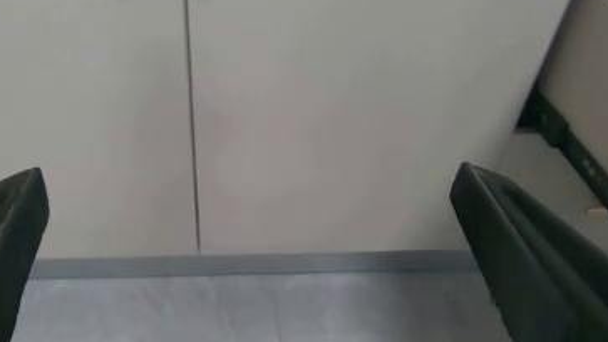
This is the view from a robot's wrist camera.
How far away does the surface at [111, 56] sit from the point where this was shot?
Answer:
59.7 cm
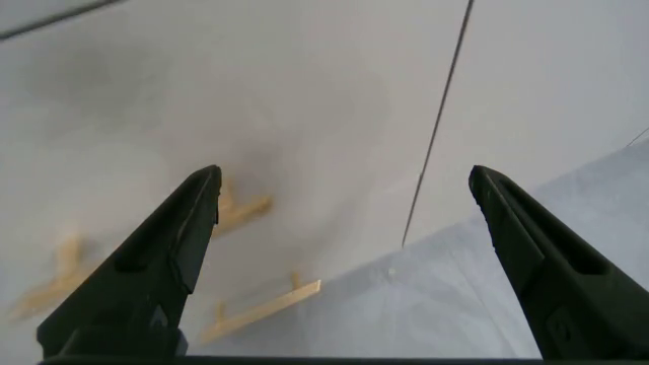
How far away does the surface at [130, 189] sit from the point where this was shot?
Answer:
16.3 cm
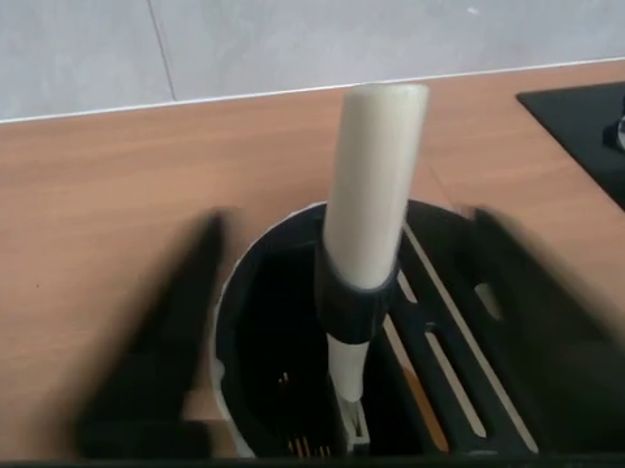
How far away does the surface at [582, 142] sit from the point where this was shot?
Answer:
59.4 cm
